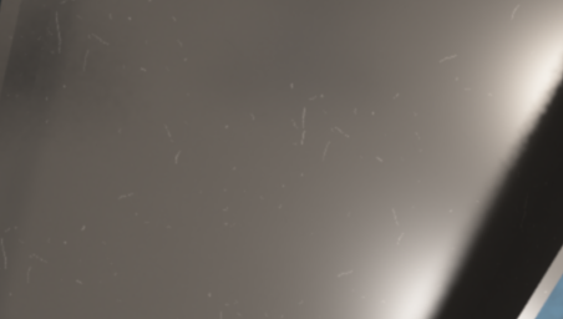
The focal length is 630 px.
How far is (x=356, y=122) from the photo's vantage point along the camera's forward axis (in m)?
0.255

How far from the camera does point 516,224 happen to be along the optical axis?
0.879ft

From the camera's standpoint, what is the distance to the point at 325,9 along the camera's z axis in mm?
241

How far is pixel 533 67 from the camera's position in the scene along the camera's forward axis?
247 millimetres

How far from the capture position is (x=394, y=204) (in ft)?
0.871

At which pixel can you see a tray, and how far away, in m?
[305,166], 0.261 m

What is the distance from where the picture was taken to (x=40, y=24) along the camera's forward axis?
0.235m
